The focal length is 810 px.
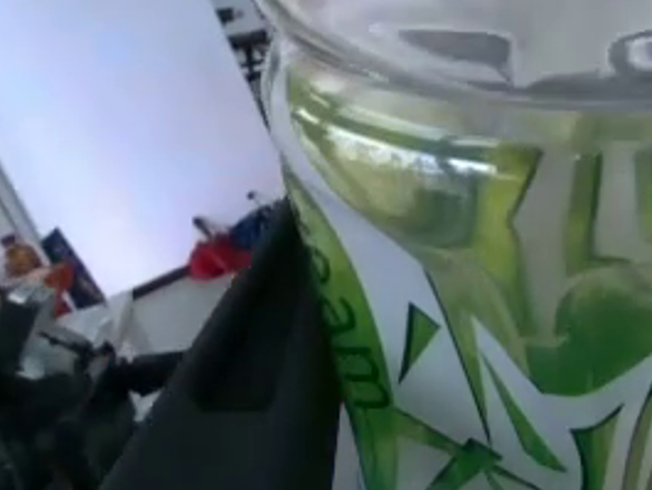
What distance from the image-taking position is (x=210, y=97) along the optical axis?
393.7 centimetres

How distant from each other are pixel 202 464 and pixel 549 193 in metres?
0.04

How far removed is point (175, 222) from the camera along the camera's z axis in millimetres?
4123

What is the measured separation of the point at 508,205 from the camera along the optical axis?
2.84 inches

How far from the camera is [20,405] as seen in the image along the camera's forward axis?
0.59 meters

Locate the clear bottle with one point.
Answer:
[562, 126]

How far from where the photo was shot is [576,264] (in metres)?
0.07

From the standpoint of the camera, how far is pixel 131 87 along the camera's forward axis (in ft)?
12.79

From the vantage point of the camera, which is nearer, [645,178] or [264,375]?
[645,178]

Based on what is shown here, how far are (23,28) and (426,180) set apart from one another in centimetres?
404.2

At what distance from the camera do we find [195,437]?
0.08 metres

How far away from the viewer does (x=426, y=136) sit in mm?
73

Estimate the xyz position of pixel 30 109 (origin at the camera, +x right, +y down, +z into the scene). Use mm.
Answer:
(-1302, -620, 3900)

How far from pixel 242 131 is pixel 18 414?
3491mm

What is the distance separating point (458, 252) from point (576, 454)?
28mm

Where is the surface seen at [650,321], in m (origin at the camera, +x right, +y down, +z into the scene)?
(0.032, 0.008, 0.076)
